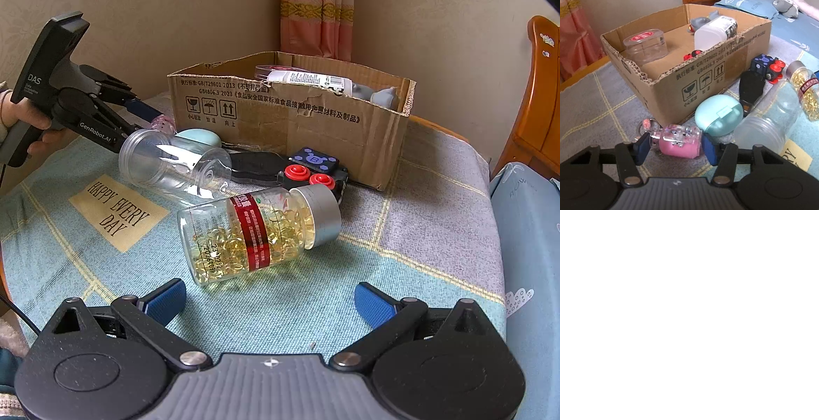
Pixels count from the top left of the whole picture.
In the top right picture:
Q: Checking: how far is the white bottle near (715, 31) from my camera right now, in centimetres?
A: 18.3 cm
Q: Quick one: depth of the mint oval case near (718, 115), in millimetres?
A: 163 mm
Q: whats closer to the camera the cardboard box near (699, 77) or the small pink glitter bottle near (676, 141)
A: the small pink glitter bottle
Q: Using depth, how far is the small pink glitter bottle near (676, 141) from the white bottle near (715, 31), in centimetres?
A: 14.8 cm
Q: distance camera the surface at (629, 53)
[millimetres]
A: 228 mm
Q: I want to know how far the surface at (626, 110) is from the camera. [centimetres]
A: 20.4 cm
